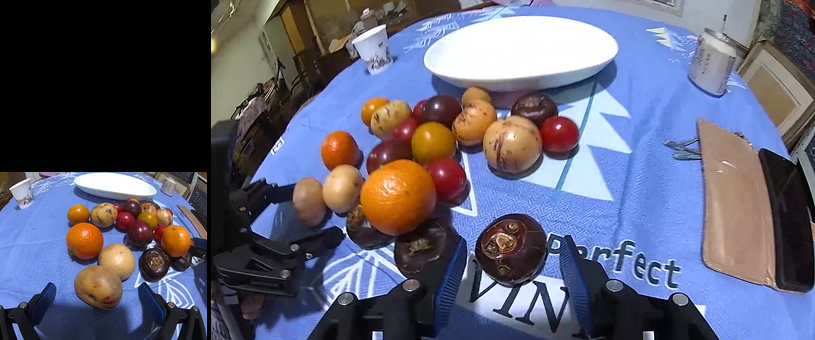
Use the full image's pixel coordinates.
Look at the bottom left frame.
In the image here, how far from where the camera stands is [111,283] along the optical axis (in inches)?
3.09

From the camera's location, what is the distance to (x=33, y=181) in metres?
0.84

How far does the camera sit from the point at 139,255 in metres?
0.14

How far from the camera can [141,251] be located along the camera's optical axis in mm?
147

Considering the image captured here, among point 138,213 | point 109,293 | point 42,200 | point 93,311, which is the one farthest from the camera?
point 42,200

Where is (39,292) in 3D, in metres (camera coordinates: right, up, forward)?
(-0.077, -0.045, 0.100)

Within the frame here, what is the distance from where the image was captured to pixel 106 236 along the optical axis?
158 millimetres

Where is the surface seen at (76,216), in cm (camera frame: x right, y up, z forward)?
(-4.1, 6.1, 14.6)

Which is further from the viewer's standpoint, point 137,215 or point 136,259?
point 137,215

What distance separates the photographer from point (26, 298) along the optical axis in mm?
91

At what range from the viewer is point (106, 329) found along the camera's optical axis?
0.09m

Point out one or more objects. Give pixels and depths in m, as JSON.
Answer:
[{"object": "tan round fruit", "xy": [98, 287], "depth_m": 0.076}, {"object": "white oval plate", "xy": [115, 185], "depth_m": 0.284}, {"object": "paper cup", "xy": [22, 194], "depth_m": 0.174}]

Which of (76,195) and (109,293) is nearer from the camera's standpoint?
(109,293)

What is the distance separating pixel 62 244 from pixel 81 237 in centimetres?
5.6

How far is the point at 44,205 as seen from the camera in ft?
0.69

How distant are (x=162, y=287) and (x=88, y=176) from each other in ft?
1.30

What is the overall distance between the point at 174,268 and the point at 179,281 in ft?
0.08

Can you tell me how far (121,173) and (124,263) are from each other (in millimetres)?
596
